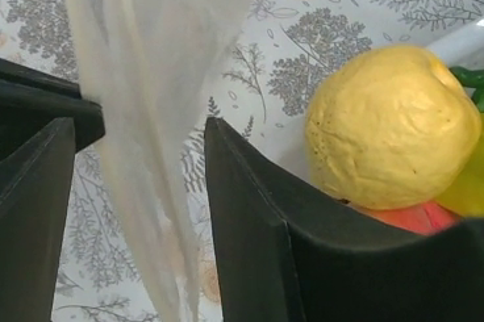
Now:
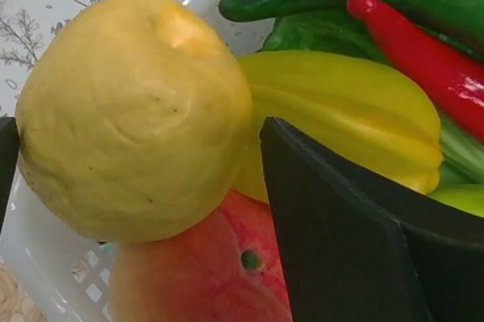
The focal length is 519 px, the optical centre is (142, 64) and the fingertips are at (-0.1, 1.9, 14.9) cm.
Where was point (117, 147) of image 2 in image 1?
[406, 133]
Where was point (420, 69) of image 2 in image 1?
out of view
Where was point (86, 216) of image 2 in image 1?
[363, 174]
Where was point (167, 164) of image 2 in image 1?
[434, 151]
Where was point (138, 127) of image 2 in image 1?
[423, 124]
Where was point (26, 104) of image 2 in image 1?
[339, 97]
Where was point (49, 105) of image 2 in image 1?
[361, 99]
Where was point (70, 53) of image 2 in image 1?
[378, 71]
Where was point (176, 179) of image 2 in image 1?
[436, 163]
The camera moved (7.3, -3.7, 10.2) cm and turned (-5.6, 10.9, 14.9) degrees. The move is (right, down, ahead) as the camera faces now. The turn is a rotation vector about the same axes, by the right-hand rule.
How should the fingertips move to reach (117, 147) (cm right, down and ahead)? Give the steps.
Match in image 1: (406, 133)
Lens distortion: small
Corrected for the turn = (406, 133) rotated by (5.6, -10.9, -14.9) degrees = (294, 27)
Parallax in x = 294 - 117 = 177 px
Pixels from centre = 294 - 142 = 152 px
Depth = (focal length · move right - pixels from centre · move ahead) / parallax = (519 · 7.3 - 152 · 10.2) / 177 = (3788.7 - 1550.4) / 177 = 2238.3 / 177 = 12.6 cm
Right of the camera = (x - centre x) · depth / focal length = (117 - 142) · 12.6 / 519 = -0.6 cm
Down from the camera = (y - centre y) · depth / focal length = (147 - 64) · 12.6 / 519 = 2.0 cm
From the fingertips = (right, down, depth) - fingertips = (-0.6, 2.0, 12.6) - (-0.1, 1.9, 14.9) = (-0.5, 0.1, -2.3) cm
Would the fingertips close on that exact spot? maybe
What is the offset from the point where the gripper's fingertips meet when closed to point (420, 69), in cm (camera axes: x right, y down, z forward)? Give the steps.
Match in image 1: out of view, so can't triangulate
Estimated depth ≈ 17.3 cm
Right of the camera = (x - centre x) · depth / focal length = (420 - 142) · 17.3 / 519 = 9.3 cm
Down from the camera = (y - centre y) · depth / focal length = (69 - 64) · 17.3 / 519 = 0.2 cm
From the fingertips = (right, down, depth) - fingertips = (9.3, 0.2, 17.3) - (-0.1, 1.9, 14.9) = (9.4, -1.7, 2.4) cm
Would the fingertips close on that exact spot? no
